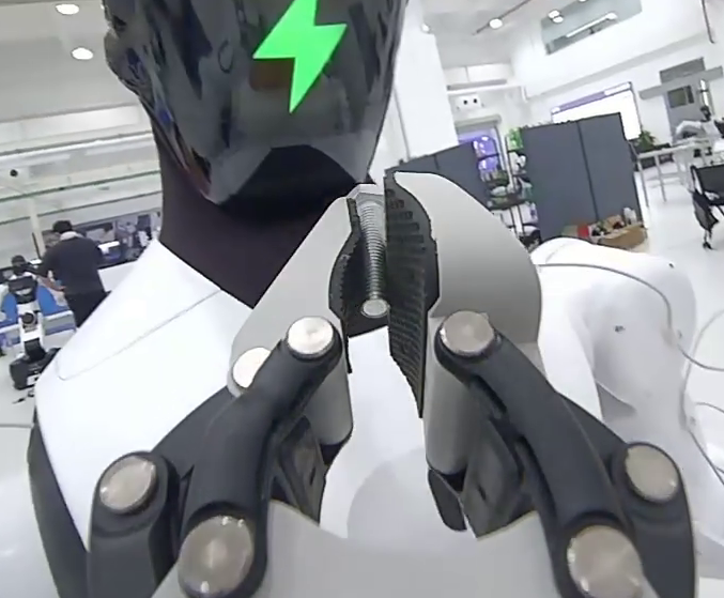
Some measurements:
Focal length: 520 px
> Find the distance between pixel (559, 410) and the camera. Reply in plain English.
Pixel (559, 410) is at a depth of 3.0 inches.
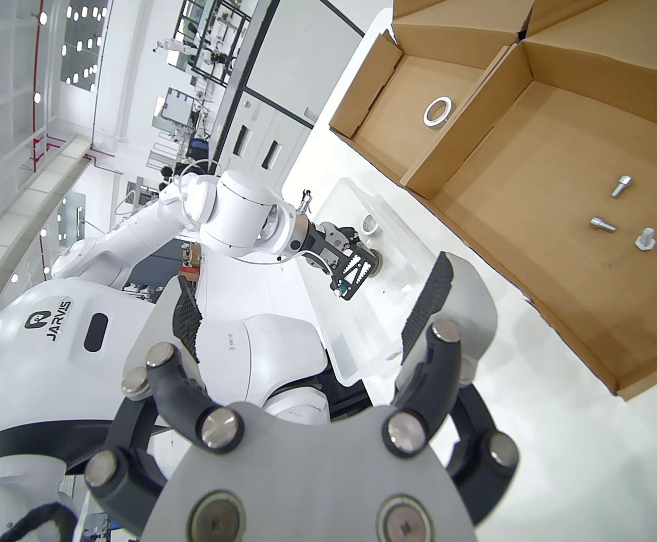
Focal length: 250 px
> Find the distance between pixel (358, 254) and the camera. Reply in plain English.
Pixel (358, 254) is at a depth of 12.5 inches.
